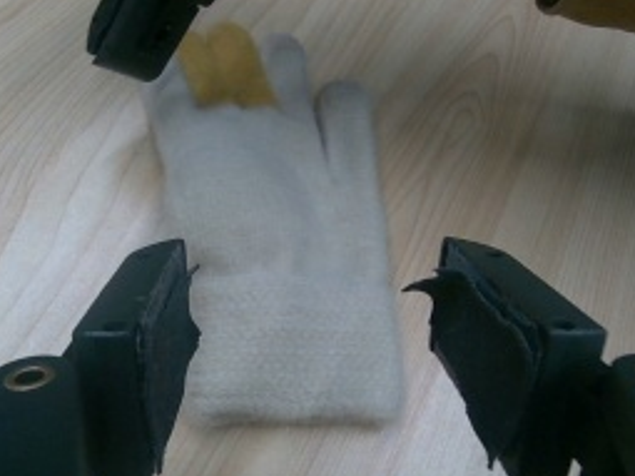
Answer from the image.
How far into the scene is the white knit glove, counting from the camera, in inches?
9.0 in
